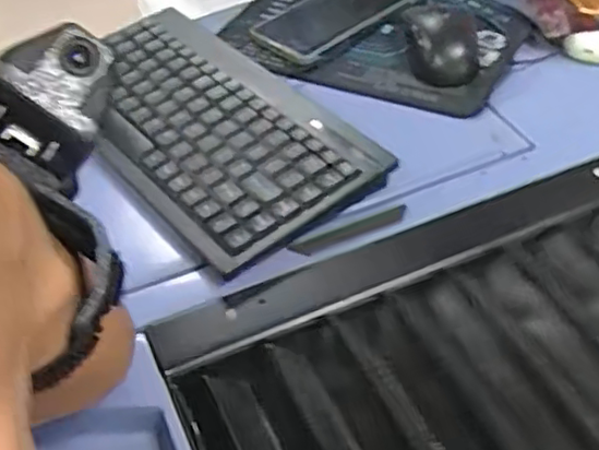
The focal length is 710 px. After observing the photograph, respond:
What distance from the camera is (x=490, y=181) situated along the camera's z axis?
50.6 centimetres

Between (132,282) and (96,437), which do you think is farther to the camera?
(132,282)

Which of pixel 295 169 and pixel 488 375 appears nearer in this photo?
pixel 488 375

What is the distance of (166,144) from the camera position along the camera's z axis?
51.1 cm

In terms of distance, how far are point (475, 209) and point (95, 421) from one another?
277 mm

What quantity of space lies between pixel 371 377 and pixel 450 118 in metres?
0.242

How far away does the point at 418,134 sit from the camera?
538 mm

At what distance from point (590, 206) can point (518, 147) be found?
74 millimetres

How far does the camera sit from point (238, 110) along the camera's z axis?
530mm

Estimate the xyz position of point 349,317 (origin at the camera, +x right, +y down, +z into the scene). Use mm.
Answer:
(30, 55, 427)

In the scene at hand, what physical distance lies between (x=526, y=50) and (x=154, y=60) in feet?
1.052

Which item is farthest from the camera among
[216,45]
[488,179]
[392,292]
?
[216,45]

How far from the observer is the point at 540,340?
1.389 ft

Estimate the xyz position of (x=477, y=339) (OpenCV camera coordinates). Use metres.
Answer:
(0.105, 0.067, 0.422)

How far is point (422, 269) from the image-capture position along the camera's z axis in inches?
17.81

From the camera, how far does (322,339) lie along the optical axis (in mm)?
415

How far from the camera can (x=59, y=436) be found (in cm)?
39.4

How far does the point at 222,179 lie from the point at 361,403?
0.576 ft

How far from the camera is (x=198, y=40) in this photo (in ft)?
1.999

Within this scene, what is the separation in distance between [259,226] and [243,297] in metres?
0.046

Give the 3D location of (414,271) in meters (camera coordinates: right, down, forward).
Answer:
(0.072, 0.029, 0.451)

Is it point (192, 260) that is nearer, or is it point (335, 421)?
point (335, 421)

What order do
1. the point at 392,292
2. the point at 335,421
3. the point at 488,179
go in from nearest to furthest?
the point at 335,421 → the point at 392,292 → the point at 488,179
